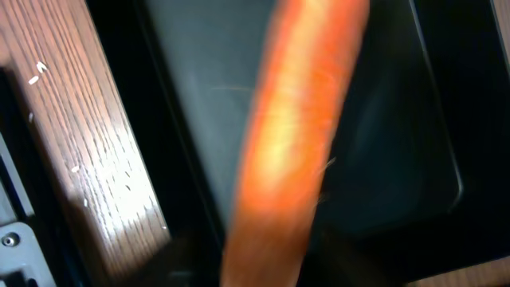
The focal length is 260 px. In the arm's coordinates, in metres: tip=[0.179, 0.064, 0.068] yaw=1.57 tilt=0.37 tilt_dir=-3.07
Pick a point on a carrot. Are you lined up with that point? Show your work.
Carrot: pixel (269, 226)
Going straight down, the gripper lands at: (254, 235)
Error right in the image ≈ 0.006 m
Error up in the image ≈ 0.007 m
Image right, in the arm's axes = (cos(yaw), sin(yaw)) = (cos(1.57), sin(1.57)) = (0.001, 1.000)
Image up, in the arm's axes = (-sin(yaw), cos(yaw)) = (-1.000, 0.001)
Move = error right × image right + error up × image up = 0.006 × (0.001, 1.000) + 0.007 × (-1.000, 0.001) = (-0.007, 0.006) m
Goal = tip + move = (0.179, 0.064) + (-0.007, 0.006) = (0.172, 0.070) m
Length of the move = √((-0.007)² + 0.006²) = 0.009 m
Lined up (within 0.02 m)? 0.009 < 0.02, so yes
